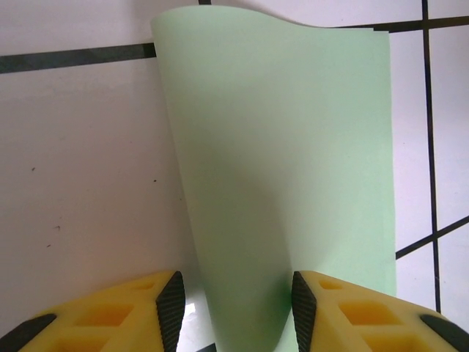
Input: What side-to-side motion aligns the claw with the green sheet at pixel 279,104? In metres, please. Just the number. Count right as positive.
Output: 0.014
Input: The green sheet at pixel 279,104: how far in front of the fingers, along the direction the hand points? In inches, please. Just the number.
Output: 1.2
